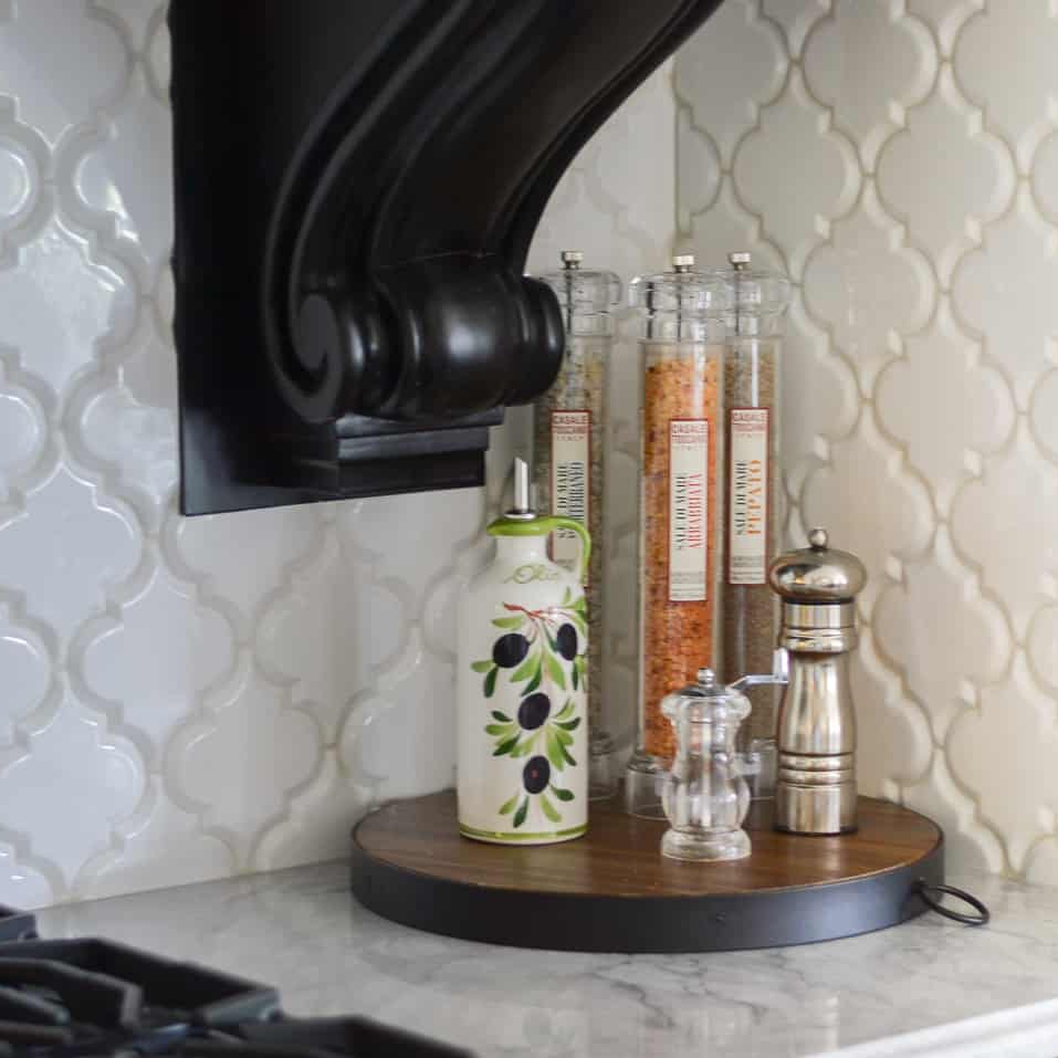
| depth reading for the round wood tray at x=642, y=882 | 1.9 meters |
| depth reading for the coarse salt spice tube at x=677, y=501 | 2.0 meters |
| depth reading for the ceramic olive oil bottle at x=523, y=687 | 1.9 meters |
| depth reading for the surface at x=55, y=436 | 1.9 meters |
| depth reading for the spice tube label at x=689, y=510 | 2.0 meters |
